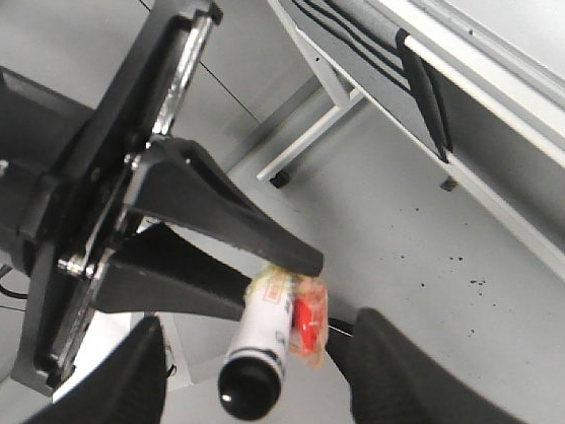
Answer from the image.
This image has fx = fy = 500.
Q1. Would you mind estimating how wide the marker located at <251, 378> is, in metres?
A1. 0.014 m

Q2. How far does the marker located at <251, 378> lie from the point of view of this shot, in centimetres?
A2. 11.3 cm

